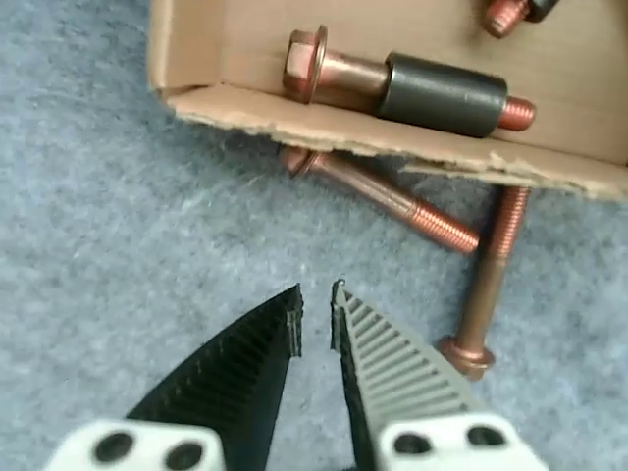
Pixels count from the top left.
[INFO] estimated depth of the slanted bolt @ (x=383, y=197): 144 mm.
[INFO] the assembled bolt-and-sleeve @ (x=432, y=92) depth estimate: 121 mm.
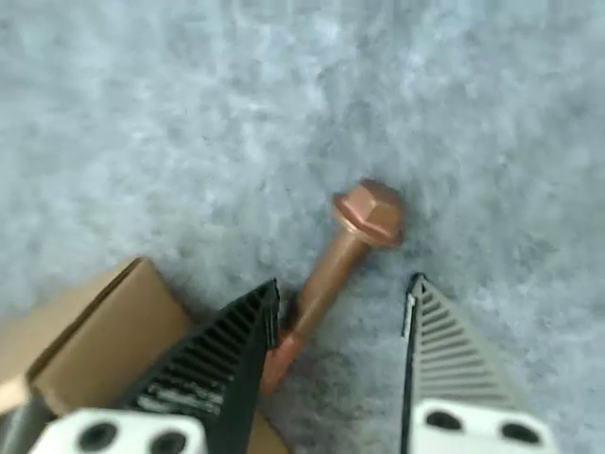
[INFO] estimated depth of the copper bolt @ (x=351, y=239): 110 mm.
[INFO] the surface at (x=475, y=153) depth estimate: 106 mm.
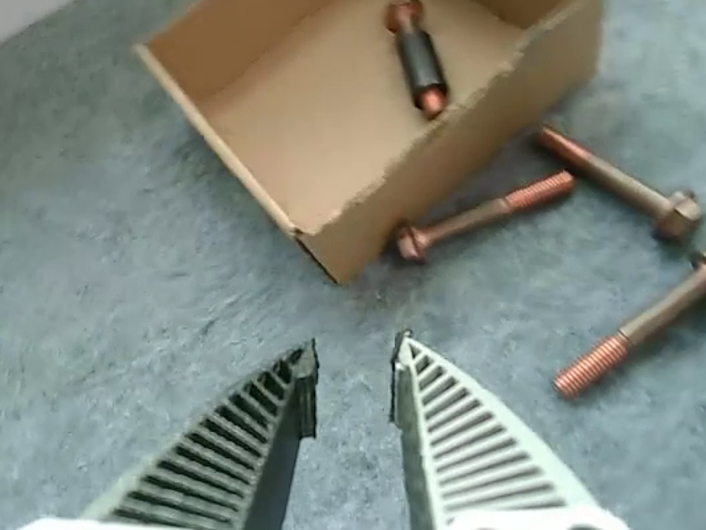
[INFO] estimated depth of the grey desk @ (x=88, y=249): 319 mm.
[INFO] the surface at (x=217, y=129) depth estimate: 320 mm.
